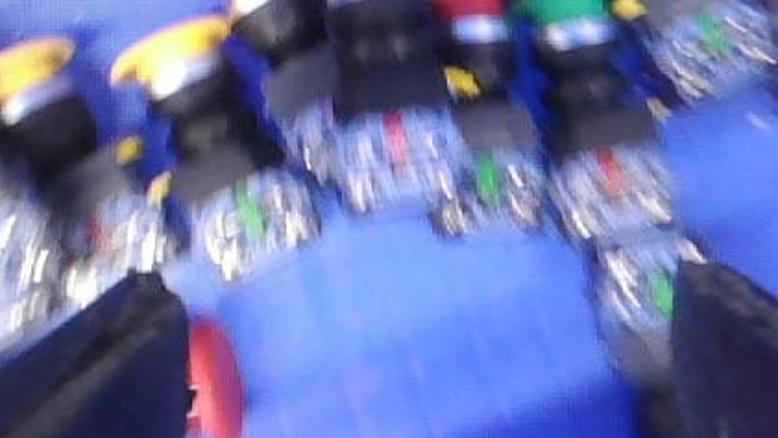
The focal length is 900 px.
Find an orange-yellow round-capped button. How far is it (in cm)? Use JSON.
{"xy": [30, 61], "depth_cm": 25.9}
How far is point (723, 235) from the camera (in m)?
0.292
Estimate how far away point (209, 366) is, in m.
0.254
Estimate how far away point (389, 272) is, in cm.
28.9
